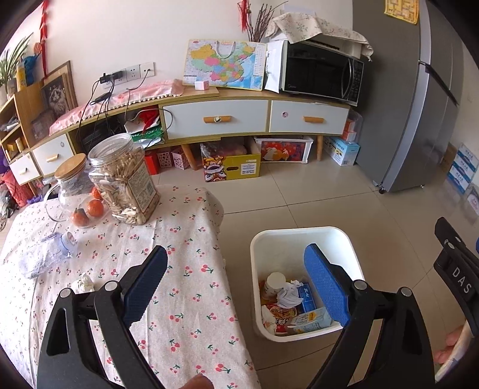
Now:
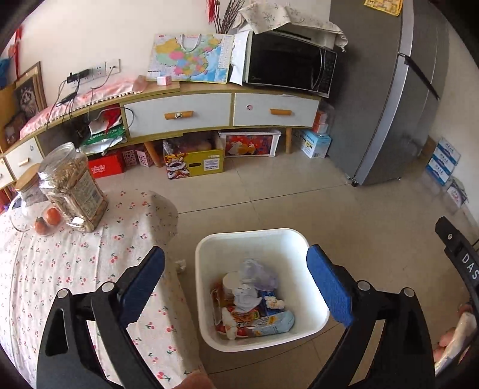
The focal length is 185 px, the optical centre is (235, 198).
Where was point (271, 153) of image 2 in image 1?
[304, 159]
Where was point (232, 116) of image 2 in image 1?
[268, 122]
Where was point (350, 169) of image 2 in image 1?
[377, 176]
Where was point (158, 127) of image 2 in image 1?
[197, 130]
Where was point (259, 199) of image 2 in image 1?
[295, 203]
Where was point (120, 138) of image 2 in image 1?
[159, 139]
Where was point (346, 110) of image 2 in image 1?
[373, 119]
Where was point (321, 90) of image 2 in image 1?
[350, 99]
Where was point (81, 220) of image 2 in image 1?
[132, 212]
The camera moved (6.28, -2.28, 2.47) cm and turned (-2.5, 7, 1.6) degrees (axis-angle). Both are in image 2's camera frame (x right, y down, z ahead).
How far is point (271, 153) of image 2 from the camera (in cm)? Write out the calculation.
Same point in image 1: (304, 159)
Lens distortion: small
Without the rotation = (304, 159) rotated by (2.5, -7, -1.6) degrees = (279, 151)
Parallax in x = 279 - 271 = 8 px, too small to triangulate
Depth by eye ≈ 105.0 cm
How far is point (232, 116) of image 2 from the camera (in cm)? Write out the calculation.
Same point in image 1: (268, 122)
Lens distortion: too large to triangulate
Depth by eye ≈ 80.5 cm
